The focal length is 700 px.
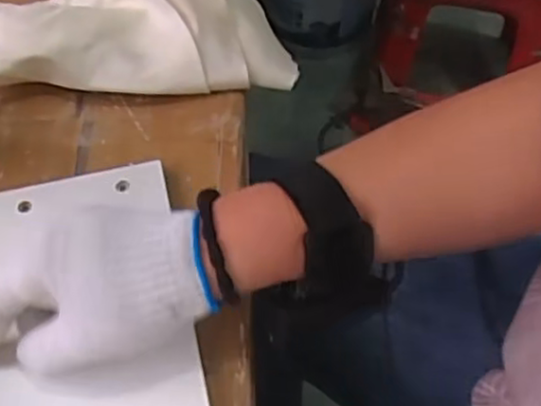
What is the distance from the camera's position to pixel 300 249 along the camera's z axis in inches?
13.86

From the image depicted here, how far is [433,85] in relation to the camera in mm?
1843

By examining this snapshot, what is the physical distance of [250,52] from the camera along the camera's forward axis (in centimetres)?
52.4

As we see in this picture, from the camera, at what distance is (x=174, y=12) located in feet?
1.693

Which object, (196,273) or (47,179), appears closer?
(196,273)

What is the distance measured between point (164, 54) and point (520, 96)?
257 mm

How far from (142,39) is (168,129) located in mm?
73

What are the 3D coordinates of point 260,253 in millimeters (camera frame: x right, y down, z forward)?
(-5, 24, 348)

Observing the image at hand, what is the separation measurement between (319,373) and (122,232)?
24.4 centimetres

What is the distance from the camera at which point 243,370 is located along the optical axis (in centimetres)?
41.3

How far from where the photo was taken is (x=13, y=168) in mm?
480

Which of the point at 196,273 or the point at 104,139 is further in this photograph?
the point at 104,139

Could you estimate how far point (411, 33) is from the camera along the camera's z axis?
1.322 meters

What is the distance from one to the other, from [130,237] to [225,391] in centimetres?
11.3

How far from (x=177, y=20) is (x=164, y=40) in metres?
0.019

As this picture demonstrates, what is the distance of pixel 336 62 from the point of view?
1706mm

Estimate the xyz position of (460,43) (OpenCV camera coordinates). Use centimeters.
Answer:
(48.6, -40.9, 175.9)

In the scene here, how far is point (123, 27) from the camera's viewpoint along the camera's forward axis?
0.508m

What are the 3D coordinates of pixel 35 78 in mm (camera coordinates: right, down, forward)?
(-175, -93, 506)

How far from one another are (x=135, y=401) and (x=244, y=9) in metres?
0.321
